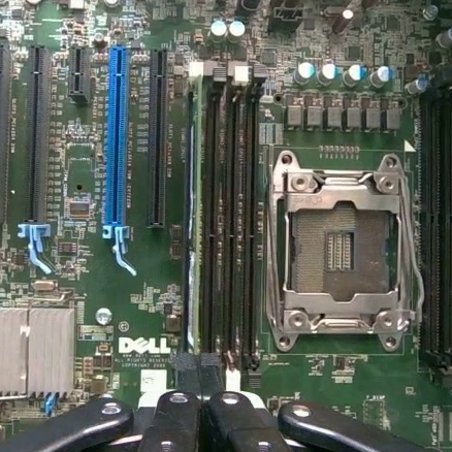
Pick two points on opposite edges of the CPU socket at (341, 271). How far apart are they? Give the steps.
Real span ~ 8.3 cm
Edges: (341, 171), (341, 333)
Span in pixels = 333 - 171 = 162 px
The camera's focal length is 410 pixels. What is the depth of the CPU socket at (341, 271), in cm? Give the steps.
Depth = focal length * real span / span in pixels = 410 * 8.3 / 162 = 21.0 cm
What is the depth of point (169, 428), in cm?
8.4
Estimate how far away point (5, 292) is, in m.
0.207
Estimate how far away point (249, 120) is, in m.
0.211
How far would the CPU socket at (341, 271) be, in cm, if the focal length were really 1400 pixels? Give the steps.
Depth = focal length * real span / span in pixels = 1400 * 8.3 / 162 = 71.7 cm
